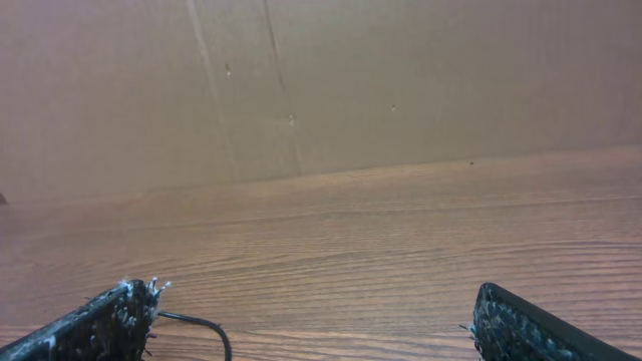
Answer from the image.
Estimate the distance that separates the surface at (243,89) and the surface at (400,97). about 0.290 m
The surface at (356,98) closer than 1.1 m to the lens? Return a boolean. true
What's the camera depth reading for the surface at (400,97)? about 0.568 m
